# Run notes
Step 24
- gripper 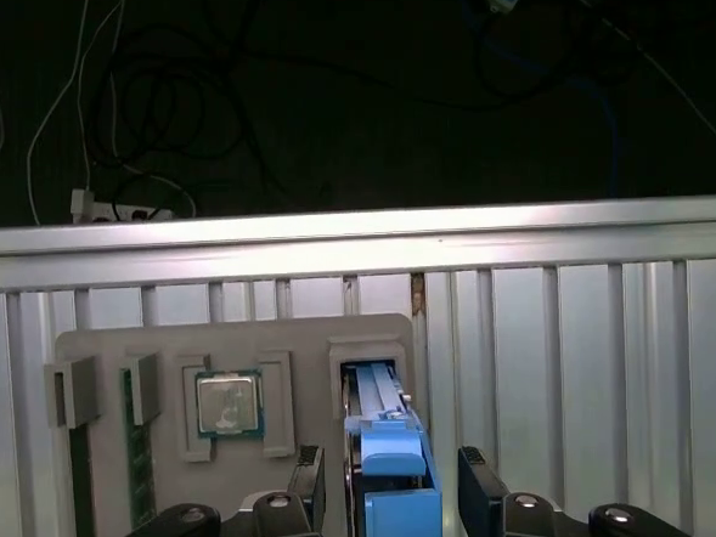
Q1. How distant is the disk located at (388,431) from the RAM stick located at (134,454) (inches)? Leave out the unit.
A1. 7.1

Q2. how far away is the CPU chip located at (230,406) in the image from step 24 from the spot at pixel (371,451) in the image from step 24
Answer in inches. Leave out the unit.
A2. 6.1

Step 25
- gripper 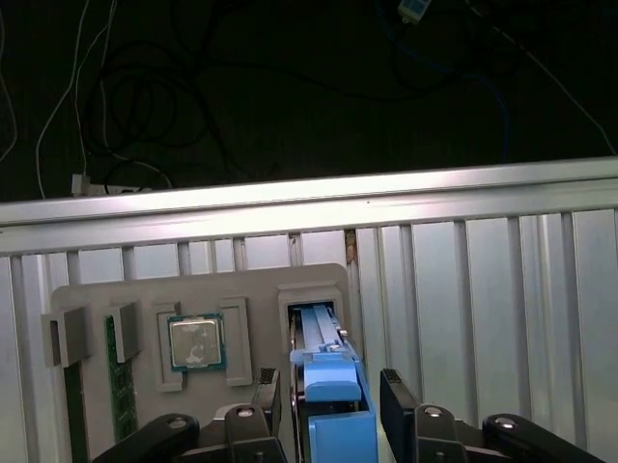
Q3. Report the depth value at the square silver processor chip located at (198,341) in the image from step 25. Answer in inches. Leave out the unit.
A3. 9.9

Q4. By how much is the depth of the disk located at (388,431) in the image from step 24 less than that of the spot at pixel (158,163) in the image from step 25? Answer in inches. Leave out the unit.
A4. 37.5

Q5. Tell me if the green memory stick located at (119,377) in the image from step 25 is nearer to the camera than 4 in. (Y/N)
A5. N

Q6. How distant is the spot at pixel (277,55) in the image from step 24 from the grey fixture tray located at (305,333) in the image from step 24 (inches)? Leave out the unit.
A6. 39.2

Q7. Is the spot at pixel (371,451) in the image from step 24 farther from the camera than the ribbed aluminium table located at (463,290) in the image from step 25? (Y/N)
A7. N

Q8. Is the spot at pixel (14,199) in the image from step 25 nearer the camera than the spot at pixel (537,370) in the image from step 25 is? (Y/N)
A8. N

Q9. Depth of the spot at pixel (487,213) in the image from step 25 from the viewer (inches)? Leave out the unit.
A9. 10.8

